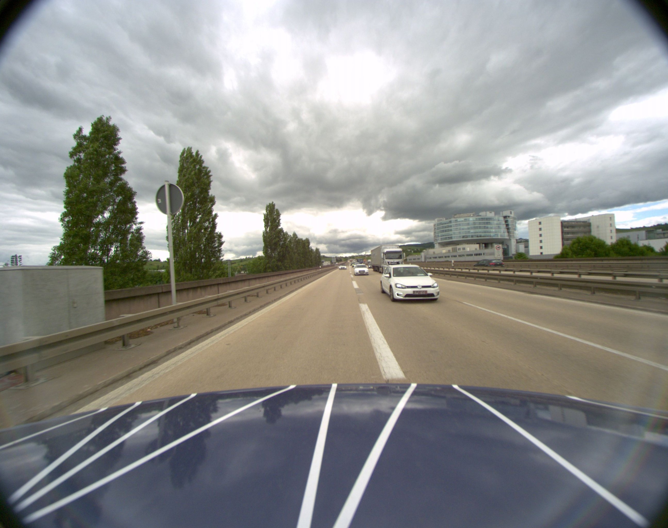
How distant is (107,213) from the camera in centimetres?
1546

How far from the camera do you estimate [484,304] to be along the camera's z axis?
9.30m

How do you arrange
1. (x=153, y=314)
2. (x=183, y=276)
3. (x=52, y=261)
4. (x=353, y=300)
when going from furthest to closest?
(x=183, y=276) > (x=52, y=261) > (x=353, y=300) > (x=153, y=314)

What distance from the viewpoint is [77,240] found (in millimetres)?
13766

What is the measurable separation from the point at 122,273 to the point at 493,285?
24.2 meters

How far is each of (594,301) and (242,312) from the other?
41.2ft

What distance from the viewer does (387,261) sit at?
31.4 meters

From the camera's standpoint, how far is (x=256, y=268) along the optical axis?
202 ft

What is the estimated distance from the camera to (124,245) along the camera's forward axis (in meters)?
15.7

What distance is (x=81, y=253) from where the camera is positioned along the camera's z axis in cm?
1369

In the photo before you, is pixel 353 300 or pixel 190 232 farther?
pixel 190 232

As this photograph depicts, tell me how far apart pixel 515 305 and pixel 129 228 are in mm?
23251

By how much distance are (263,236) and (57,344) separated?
54137 mm

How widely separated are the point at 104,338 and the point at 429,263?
71198 mm

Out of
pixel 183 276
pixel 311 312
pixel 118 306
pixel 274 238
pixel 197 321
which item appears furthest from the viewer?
pixel 274 238

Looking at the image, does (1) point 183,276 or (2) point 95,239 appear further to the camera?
(1) point 183,276

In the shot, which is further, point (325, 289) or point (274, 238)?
point (274, 238)

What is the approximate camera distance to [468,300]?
1022cm

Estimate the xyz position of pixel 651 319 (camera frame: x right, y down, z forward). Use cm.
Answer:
(846, 141, 627)

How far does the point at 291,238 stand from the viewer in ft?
216

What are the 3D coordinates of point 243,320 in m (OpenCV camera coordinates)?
(-2.89, 1.69, 7.41)

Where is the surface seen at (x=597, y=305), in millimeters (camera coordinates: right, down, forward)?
(8809, 1318, 7882)

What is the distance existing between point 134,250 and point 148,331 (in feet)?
48.6
